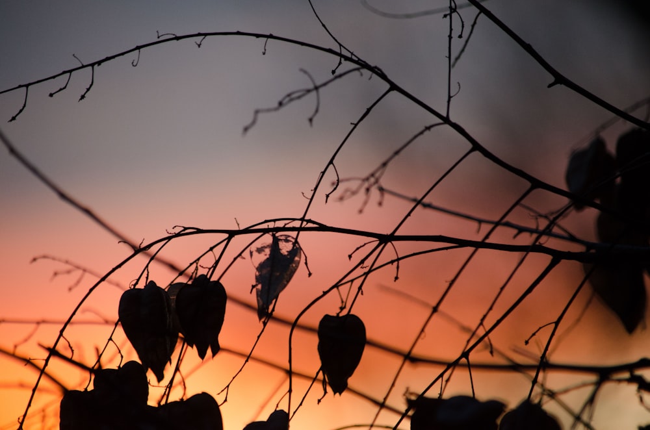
The distance between the lens and the hanging seed pod located at (149, 326) is 42.8cm.
Looking at point (608, 274) and point (211, 296), what sits nearer the lens is point (211, 296).
The camera is separated from point (621, 280) by 53.6cm.
Along the camera's viewing axis, point (640, 137) is 57.1cm out.
From point (640, 137) to the hanging seed pod located at (149, 326) it is 34.5cm.
The distance of point (608, 274) from point (211, 296) is about 25.7cm.
